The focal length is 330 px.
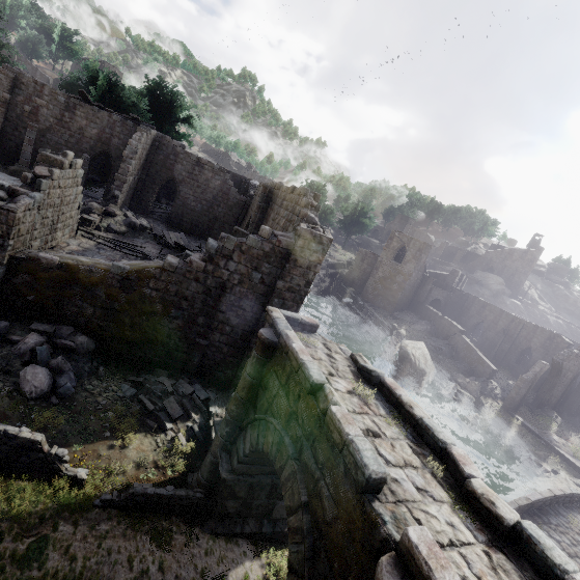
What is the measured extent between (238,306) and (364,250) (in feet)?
144

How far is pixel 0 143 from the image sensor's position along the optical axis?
25.8 meters

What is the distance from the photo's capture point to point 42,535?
678 centimetres

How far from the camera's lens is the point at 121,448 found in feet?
31.9

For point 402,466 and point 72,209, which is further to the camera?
point 72,209

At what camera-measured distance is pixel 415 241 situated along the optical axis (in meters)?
46.8

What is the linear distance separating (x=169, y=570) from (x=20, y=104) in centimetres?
3182

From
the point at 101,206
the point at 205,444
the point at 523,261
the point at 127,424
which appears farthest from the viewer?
the point at 523,261

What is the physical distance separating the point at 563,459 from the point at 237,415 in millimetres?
31420

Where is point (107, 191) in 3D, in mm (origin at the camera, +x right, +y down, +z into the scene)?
(-15193, -8261, 28211)

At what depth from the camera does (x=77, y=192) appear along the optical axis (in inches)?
619

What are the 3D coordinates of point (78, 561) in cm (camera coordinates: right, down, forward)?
(-409, 527, 673)

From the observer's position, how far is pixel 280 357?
25.7 feet

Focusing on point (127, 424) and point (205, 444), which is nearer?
point (127, 424)

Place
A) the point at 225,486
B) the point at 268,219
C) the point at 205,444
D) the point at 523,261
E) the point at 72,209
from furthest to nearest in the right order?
the point at 523,261, the point at 268,219, the point at 72,209, the point at 205,444, the point at 225,486

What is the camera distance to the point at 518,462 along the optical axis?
82.6 ft

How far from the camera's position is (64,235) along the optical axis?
53.2 feet

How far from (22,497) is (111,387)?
4429 mm

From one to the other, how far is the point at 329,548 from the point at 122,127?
3123 cm

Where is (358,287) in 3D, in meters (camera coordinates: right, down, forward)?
(11.30, -0.38, 53.93)

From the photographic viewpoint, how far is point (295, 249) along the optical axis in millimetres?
12480

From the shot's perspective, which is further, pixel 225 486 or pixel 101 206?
pixel 101 206

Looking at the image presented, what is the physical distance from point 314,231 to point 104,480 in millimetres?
9666
